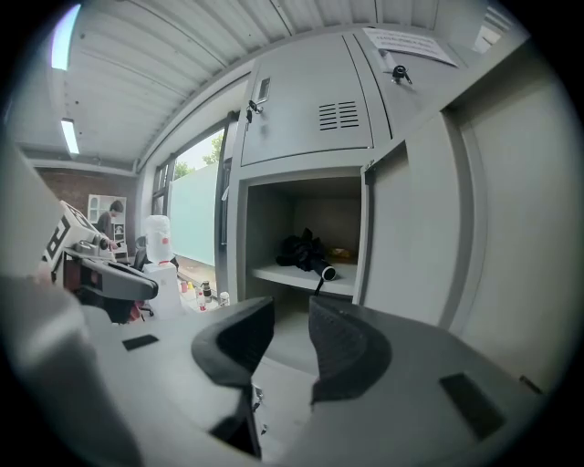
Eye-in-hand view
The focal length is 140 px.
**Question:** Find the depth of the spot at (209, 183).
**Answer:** 145.2 cm

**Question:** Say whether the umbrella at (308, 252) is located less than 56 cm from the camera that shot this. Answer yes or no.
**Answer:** yes

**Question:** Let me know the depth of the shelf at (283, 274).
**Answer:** 31.3 cm

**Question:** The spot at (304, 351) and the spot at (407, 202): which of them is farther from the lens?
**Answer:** the spot at (304, 351)

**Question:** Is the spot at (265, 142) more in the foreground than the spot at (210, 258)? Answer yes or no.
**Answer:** yes

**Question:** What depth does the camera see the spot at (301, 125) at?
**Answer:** 21.8 cm

